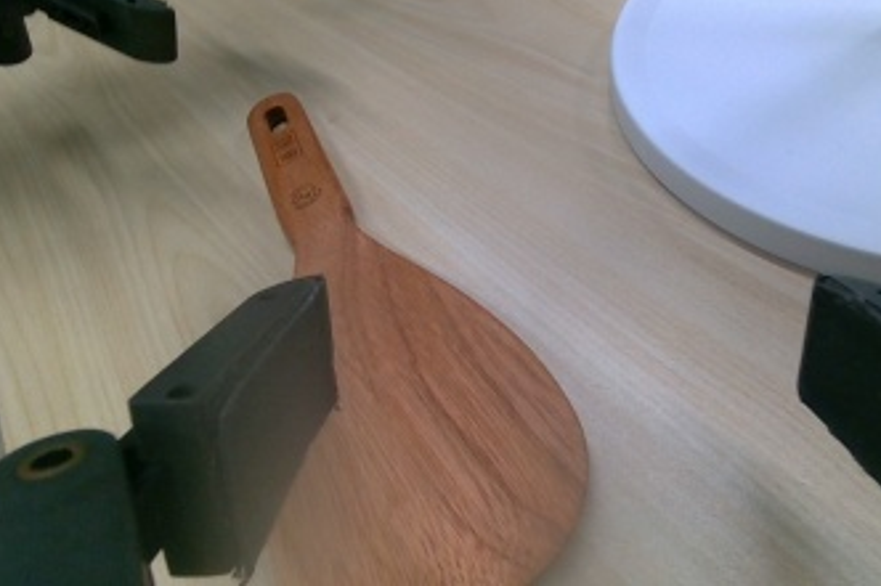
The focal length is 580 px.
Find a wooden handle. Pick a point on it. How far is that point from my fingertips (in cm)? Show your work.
Where the fingertips would meet: at (559, 301), depth ~ 11.2 cm
Wooden handle: at (301, 181), depth ~ 20.8 cm
Ahead = object depth - fingertip depth = 20.8 - 11.2 = 9.6 cm
Right of the fingertips ~ -8.6 cm
Down from the fingertips ~ -3.7 cm
Total distance = sqrt(ahead**2 + right**2 + down**2) = sqrt(9.6**2 + (-8.6)**2 + (-3.7)**2) = 13.4 cm
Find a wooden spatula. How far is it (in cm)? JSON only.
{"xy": [439, 491], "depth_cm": 13.0}
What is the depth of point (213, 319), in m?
0.186
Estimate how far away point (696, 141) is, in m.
0.174
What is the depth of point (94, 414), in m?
0.173
